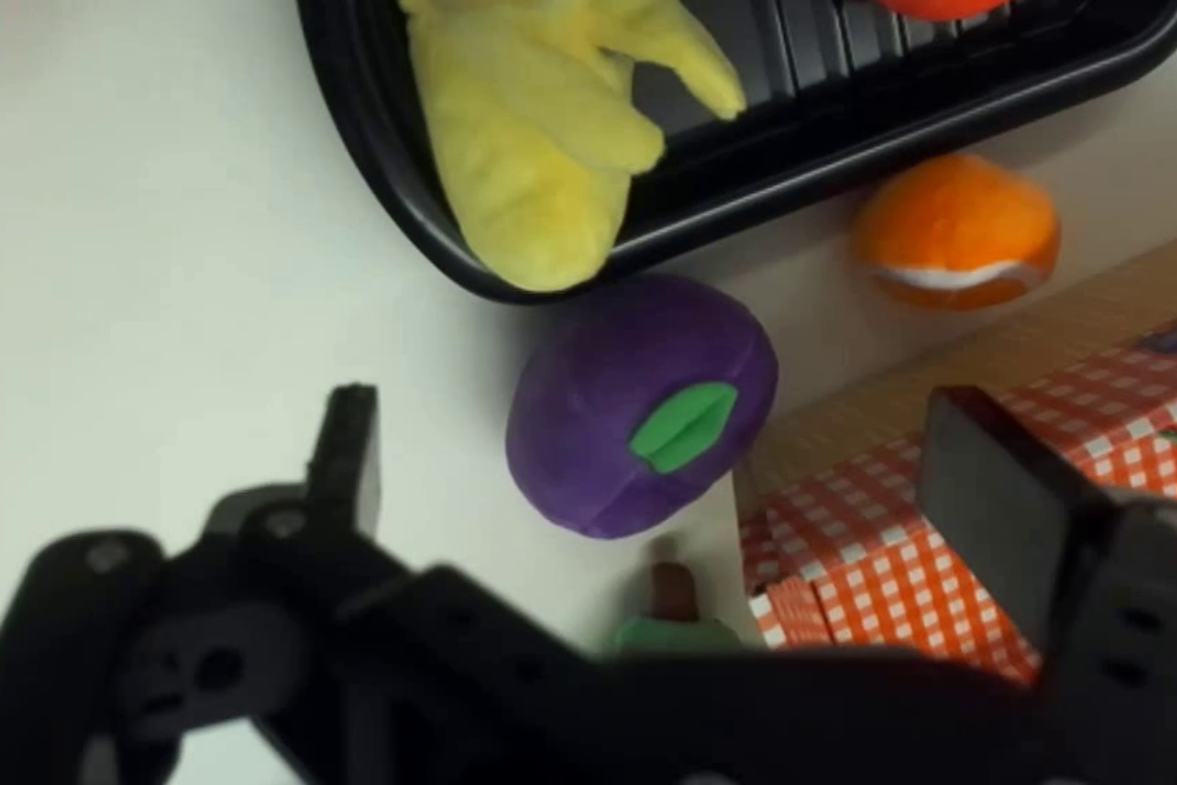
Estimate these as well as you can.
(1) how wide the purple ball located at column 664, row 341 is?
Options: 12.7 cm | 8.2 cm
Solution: 8.2 cm
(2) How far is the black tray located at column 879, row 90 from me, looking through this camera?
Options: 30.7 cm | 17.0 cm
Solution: 30.7 cm
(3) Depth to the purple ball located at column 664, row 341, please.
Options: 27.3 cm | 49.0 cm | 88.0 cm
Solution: 27.3 cm
